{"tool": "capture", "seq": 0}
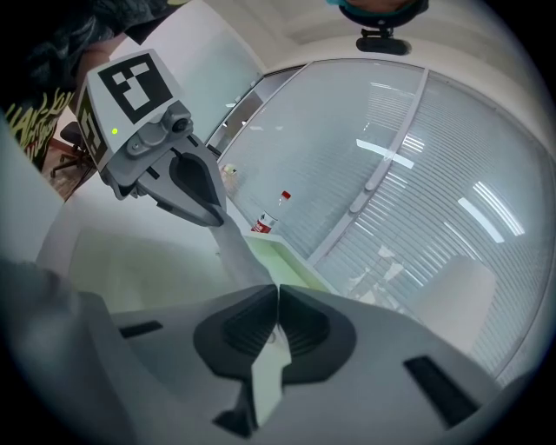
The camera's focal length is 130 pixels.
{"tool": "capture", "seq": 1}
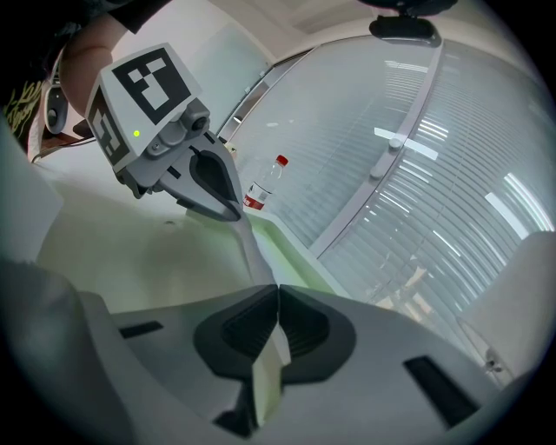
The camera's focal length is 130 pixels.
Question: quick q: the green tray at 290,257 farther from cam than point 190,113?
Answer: yes

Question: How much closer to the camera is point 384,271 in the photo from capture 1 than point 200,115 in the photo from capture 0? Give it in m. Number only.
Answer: 0.999

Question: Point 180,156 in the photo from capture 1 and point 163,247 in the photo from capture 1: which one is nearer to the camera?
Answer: point 180,156 in the photo from capture 1

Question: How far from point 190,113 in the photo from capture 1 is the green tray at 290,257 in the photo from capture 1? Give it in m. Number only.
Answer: 0.291

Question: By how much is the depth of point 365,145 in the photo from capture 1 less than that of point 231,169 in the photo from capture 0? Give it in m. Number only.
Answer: 0.345

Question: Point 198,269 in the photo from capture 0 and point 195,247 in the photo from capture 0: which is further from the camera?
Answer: point 195,247 in the photo from capture 0

